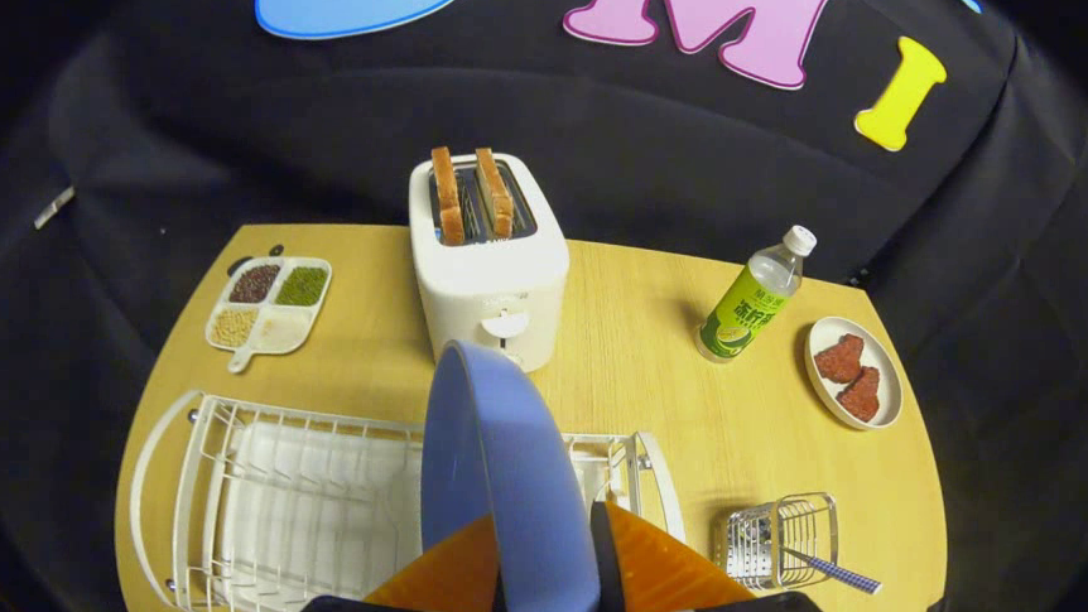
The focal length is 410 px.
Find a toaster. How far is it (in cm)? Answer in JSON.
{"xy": [489, 270], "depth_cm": 28.6}
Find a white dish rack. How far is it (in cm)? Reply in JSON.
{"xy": [293, 533], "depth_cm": 25.6}
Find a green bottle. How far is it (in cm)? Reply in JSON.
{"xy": [764, 287], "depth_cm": 36.8}
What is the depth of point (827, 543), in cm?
32.9
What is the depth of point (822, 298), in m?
0.597
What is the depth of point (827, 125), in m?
0.452
